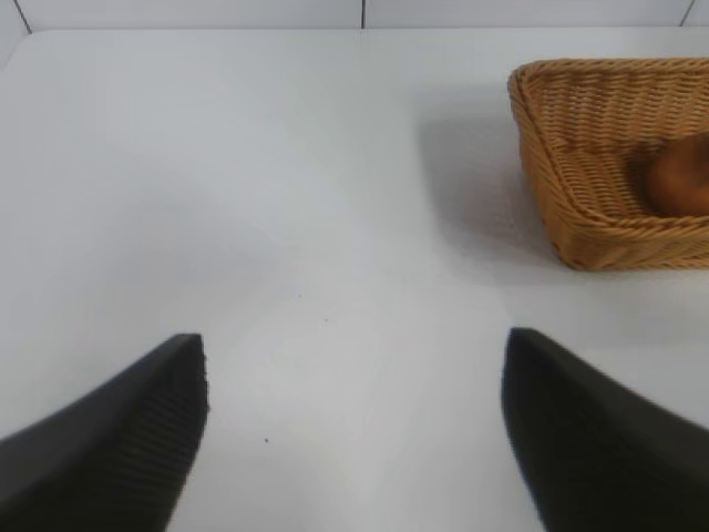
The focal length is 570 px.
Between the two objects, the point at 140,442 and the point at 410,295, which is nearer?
the point at 140,442

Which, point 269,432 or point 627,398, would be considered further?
point 269,432

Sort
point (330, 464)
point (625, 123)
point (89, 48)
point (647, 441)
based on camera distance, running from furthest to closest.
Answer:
point (89, 48)
point (625, 123)
point (330, 464)
point (647, 441)

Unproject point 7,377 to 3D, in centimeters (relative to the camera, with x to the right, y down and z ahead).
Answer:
(-23.8, 8.5, 38.8)

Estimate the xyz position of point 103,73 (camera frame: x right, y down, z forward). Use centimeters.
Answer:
(-27.4, -18.9, 61.2)

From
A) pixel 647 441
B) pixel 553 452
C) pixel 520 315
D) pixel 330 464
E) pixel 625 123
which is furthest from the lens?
pixel 625 123

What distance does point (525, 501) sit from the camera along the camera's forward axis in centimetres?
35.0

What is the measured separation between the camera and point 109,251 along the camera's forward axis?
462mm

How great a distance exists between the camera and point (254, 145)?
548 millimetres

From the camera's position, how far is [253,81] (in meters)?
0.61

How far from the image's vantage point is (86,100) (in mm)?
584

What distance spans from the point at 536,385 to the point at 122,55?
25.62 inches

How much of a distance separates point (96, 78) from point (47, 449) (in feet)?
2.04

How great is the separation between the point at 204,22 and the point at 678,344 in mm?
592

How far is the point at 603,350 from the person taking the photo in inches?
16.47

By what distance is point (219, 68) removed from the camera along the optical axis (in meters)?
0.63

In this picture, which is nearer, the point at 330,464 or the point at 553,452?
the point at 553,452

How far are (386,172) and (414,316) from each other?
15.8 cm

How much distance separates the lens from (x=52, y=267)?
45.0cm

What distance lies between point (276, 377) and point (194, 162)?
0.24 m

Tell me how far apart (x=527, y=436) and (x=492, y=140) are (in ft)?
1.59

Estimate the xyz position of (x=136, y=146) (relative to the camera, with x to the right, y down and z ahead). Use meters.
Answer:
(-0.212, -0.098, 0.542)

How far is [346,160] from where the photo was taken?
540mm
